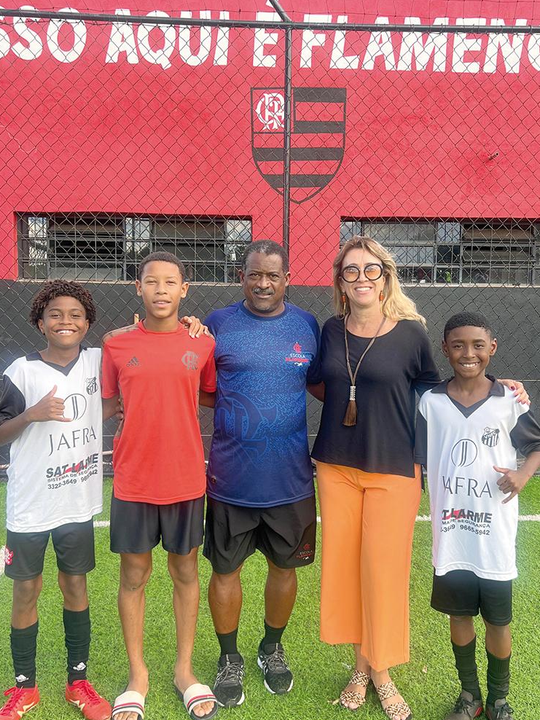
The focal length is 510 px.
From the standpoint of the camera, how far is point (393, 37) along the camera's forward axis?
18.8 ft

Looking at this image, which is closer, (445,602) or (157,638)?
(445,602)

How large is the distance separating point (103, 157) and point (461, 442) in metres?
5.24

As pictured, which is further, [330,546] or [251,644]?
[251,644]

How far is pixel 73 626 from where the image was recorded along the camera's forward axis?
2063 mm

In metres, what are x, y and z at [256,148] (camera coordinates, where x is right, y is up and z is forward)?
(-0.16, 2.38, 5.75)

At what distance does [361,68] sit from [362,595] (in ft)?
18.4

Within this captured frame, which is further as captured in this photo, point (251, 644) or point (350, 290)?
point (251, 644)

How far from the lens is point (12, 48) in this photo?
5.56 m

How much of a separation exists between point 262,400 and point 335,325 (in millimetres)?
460

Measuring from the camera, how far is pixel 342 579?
215 cm

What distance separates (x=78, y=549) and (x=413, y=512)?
1.35 m

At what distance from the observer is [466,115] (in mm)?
5880

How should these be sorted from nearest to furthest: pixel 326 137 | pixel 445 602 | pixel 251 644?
pixel 445 602 → pixel 251 644 → pixel 326 137

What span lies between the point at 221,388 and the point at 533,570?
241 centimetres

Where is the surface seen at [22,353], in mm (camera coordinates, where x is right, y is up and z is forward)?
(-2726, 76, 5631)

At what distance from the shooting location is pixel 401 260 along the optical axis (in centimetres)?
632

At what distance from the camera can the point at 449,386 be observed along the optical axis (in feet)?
6.67

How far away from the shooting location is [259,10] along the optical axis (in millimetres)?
5552

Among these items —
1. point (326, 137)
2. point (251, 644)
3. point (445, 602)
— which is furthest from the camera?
point (326, 137)

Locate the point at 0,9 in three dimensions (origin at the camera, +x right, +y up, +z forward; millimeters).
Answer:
(-1678, 2178, 3187)

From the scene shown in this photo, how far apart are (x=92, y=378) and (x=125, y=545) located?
673 millimetres

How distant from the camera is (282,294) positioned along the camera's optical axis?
2.16 metres
